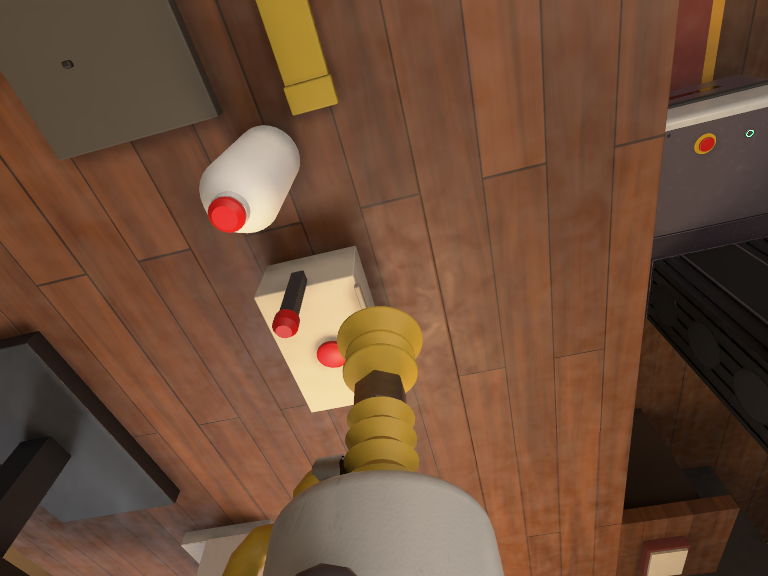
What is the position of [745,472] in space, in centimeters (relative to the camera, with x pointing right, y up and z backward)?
(182.6, -93.2, -214.8)

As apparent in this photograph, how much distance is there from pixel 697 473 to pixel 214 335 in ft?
8.037

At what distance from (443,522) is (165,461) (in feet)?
3.075

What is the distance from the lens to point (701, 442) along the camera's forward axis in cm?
201.0

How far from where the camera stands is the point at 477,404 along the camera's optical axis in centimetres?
76.1

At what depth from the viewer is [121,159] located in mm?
514

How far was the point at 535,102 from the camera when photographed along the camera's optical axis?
48.8cm

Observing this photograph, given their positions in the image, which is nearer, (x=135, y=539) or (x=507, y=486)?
(x=507, y=486)

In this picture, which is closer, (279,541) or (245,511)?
(279,541)

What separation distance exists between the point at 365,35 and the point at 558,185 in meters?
0.293

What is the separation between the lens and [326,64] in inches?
18.05

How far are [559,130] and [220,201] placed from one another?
39.3cm

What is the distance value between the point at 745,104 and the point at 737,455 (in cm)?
188.8

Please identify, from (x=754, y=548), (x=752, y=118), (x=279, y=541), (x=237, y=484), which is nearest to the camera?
(x=279, y=541)

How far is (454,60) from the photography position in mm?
463

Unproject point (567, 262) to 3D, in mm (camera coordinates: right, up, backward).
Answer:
(261, 36, -604)

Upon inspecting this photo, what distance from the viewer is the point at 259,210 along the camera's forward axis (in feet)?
1.279

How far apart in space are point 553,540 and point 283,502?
0.652m

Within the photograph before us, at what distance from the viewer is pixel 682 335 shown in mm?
1090

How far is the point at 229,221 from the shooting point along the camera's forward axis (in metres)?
0.367

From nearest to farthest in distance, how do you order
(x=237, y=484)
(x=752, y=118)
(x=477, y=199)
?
1. (x=477, y=199)
2. (x=237, y=484)
3. (x=752, y=118)

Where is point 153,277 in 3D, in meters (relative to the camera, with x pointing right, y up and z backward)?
(-0.328, 0.015, -0.605)
